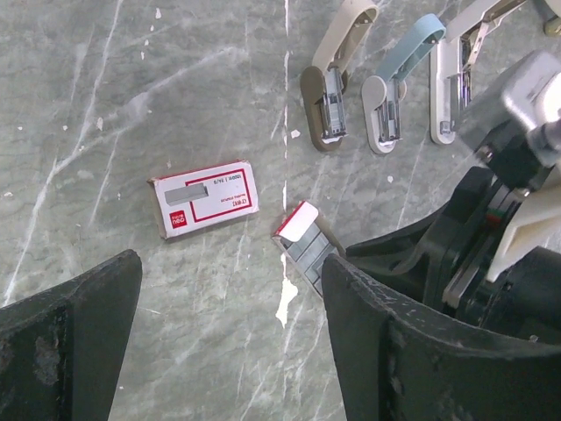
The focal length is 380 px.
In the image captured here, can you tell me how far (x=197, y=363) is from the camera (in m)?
0.261

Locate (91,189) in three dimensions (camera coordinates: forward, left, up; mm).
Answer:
(219, 114, 13)

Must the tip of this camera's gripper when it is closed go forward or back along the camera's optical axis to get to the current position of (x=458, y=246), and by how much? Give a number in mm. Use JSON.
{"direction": "forward", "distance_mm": 38}

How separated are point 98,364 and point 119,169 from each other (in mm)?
152

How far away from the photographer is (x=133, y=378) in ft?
0.775

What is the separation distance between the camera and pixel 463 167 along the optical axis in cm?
42.3

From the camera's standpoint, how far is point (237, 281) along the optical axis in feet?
0.905

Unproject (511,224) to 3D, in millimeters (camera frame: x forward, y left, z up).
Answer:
(173, -100, -6)

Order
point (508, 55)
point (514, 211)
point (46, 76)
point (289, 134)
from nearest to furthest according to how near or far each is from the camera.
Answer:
point (514, 211)
point (46, 76)
point (289, 134)
point (508, 55)

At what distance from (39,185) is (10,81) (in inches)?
2.32

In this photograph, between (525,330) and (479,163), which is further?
(479,163)

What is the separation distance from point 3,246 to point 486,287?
248 millimetres

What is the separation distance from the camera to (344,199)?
0.331 m

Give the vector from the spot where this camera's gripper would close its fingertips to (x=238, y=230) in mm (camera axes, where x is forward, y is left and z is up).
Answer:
(128, 11, 4)

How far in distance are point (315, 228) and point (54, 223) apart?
185 mm

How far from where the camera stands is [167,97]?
244 mm

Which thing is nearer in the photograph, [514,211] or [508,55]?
[514,211]

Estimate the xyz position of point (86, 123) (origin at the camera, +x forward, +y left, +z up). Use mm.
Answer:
(217, 117, 52)

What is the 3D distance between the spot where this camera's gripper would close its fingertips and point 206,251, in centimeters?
11.9

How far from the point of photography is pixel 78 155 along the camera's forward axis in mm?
215

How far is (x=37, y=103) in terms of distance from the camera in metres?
0.202

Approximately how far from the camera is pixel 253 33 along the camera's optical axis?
0.913 feet

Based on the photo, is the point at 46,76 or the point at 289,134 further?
the point at 289,134

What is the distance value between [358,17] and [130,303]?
22.4 cm

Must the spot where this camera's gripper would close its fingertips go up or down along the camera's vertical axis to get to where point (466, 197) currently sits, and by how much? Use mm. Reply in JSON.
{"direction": "up", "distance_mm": 25}

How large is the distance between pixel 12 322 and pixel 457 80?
0.398 metres

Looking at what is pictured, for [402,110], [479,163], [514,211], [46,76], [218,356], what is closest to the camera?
[514,211]
